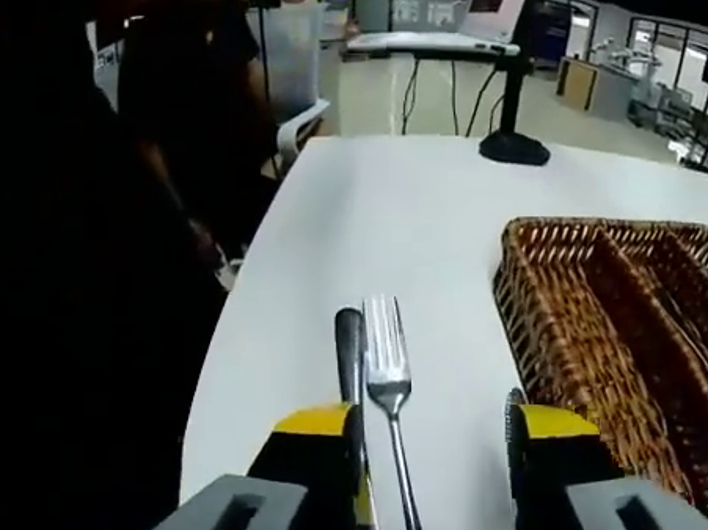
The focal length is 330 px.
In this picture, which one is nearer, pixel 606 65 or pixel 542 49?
pixel 606 65

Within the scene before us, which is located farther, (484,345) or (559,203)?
(559,203)

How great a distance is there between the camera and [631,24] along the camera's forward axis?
2849 millimetres

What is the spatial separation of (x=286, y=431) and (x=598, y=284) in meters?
0.232

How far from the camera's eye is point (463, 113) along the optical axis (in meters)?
3.002

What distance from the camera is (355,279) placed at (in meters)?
0.246

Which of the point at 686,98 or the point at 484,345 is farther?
the point at 686,98

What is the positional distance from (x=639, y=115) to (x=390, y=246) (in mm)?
5363

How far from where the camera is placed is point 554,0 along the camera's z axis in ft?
11.307

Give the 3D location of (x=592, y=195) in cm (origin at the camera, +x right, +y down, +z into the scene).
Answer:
(28.9, -8.9, 32.6)

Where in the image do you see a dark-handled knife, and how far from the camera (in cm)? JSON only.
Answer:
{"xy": [350, 353], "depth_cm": 19.6}

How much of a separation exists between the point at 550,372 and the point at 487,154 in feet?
1.138

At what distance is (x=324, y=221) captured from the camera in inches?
12.23

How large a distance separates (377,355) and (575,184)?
1.128 feet

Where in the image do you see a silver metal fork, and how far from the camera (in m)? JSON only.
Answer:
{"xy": [393, 449], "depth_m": 0.147}

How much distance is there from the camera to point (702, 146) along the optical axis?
2.262 m

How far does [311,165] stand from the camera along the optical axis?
415 mm

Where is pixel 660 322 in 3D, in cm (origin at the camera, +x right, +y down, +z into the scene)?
(17.9, 3.6, 13.3)

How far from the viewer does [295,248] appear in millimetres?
283
